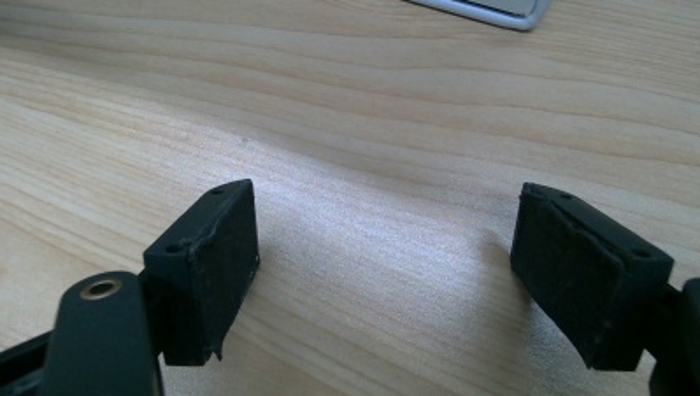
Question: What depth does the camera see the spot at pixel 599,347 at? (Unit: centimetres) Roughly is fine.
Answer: 7 centimetres

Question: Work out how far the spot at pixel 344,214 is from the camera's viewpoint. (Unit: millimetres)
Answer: 113 millimetres

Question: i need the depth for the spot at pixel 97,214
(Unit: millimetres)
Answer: 113 millimetres

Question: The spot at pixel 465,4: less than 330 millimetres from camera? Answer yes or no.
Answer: yes

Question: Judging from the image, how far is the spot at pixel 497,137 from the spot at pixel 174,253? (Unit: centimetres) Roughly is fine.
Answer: 10 centimetres

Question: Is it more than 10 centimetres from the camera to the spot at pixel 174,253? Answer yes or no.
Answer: no

